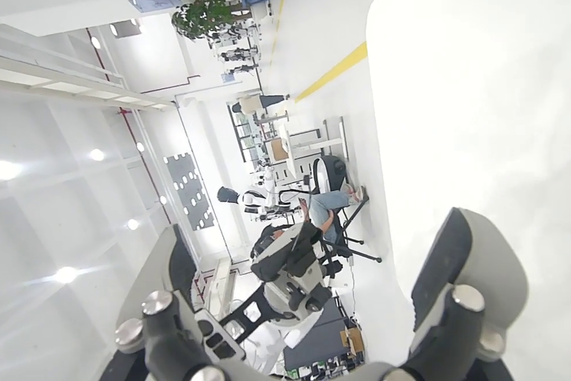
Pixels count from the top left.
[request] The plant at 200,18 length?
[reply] ~105 cm
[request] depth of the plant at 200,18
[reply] ~451 cm
